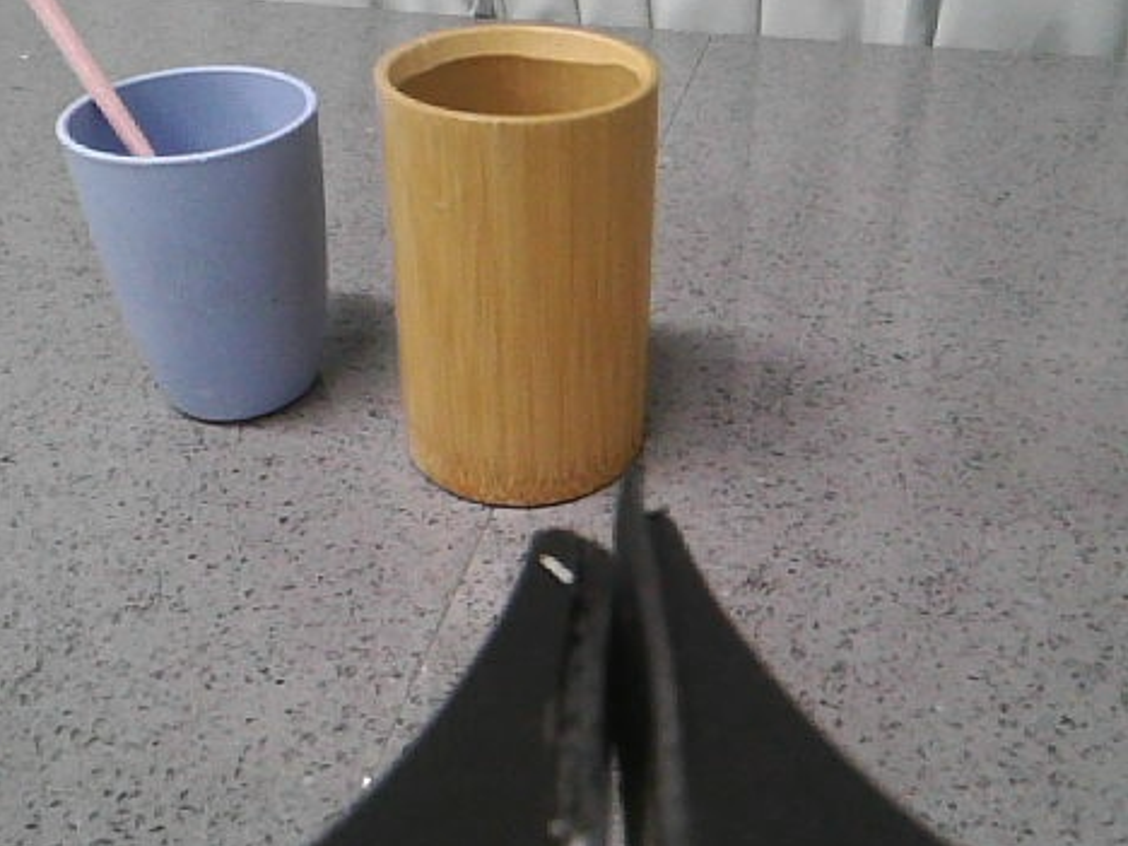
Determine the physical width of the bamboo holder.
Approximately 0.075 m.
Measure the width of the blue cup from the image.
Looks like 0.071 m.
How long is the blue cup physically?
Roughly 0.121 m.
